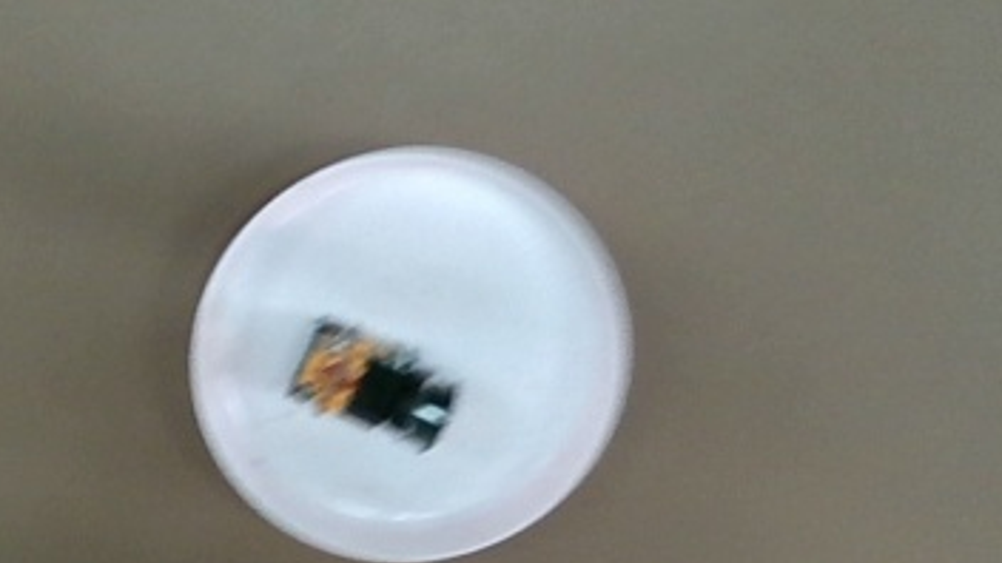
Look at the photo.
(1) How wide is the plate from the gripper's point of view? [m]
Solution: 0.189 metres
